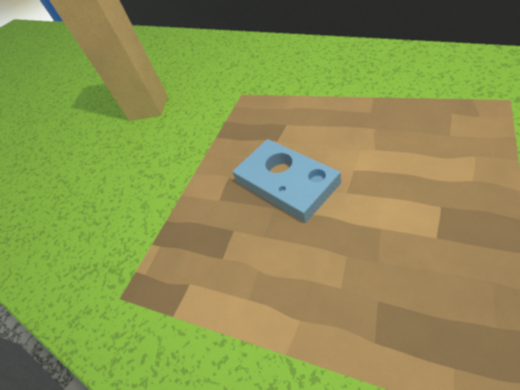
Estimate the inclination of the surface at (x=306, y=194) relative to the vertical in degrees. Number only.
90

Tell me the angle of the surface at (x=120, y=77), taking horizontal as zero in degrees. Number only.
90

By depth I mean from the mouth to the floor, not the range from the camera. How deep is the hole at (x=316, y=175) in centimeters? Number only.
1.0

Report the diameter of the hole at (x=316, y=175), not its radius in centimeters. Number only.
1.7

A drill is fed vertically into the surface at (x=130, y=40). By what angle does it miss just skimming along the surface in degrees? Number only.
0

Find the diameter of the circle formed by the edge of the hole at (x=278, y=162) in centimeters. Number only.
2.8

